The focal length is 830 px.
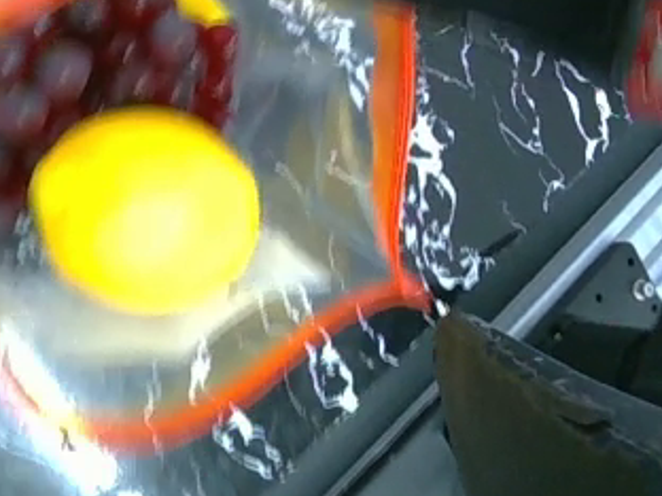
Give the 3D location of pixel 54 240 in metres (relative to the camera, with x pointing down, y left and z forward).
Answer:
(-0.002, 0.090, 0.259)

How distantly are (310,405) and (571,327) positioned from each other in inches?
7.30

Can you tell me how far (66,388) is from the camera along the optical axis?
15.03 inches

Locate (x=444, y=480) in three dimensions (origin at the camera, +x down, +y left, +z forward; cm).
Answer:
(13.9, -6.6, 51.4)

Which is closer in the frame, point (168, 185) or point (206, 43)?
point (168, 185)

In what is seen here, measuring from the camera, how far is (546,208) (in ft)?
1.87

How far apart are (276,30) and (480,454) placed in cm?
36.3

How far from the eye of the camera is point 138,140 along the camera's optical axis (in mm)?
264

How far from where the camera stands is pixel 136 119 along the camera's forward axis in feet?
0.90

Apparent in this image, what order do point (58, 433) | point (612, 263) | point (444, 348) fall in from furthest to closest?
point (612, 263), point (58, 433), point (444, 348)

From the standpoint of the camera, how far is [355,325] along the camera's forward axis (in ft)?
1.59

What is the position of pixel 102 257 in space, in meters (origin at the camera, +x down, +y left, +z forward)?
(0.003, 0.073, 0.256)

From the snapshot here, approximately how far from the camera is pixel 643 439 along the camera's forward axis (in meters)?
0.09

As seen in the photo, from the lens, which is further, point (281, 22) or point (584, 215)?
point (584, 215)

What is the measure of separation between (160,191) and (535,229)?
357mm

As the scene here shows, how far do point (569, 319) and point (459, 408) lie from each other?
43.8cm

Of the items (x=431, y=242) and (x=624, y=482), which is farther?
(x=431, y=242)

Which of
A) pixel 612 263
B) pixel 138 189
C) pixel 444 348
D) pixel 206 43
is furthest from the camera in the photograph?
pixel 612 263

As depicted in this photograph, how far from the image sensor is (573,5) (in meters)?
0.18

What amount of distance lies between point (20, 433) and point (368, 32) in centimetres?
29.5

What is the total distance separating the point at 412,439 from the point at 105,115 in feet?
0.97

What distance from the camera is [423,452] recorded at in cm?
50.7

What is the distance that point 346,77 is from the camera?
1.578ft
